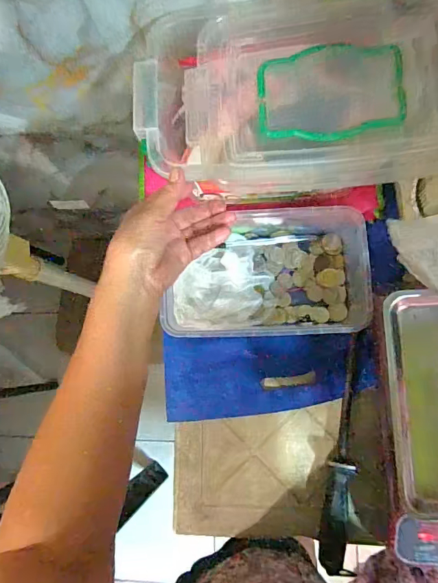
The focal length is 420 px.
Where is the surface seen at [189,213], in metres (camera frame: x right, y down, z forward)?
(-0.031, -0.081, 0.434)

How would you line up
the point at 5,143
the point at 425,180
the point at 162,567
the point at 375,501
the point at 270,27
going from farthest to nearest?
the point at 162,567 → the point at 5,143 → the point at 425,180 → the point at 375,501 → the point at 270,27

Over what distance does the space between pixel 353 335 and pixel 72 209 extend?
74.1cm

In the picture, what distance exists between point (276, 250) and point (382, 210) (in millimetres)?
152

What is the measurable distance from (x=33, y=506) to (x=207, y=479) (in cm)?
29.3

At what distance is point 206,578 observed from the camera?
0.518 m

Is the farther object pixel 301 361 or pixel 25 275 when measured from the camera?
pixel 25 275

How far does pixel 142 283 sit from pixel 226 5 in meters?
0.336

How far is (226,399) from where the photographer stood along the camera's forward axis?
1.918ft

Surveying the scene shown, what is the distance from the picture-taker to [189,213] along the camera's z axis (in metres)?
0.435

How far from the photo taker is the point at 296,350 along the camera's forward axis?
577 mm

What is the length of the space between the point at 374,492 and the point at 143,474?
2.650 ft

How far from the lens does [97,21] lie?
49.7cm

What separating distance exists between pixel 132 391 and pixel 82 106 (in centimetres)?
49.2

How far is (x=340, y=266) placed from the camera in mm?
578

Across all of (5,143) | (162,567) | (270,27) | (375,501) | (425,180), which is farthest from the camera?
(162,567)

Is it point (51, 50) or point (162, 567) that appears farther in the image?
point (162, 567)

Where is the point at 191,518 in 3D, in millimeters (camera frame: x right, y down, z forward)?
(-37, 301, 557)

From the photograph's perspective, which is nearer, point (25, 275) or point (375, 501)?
point (375, 501)

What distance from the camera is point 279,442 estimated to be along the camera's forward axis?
563 mm

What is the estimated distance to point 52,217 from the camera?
3.287ft

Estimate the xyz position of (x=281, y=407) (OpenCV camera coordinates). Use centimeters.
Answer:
(8.7, 16.0, 58.0)

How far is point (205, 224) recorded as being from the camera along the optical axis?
0.440 m
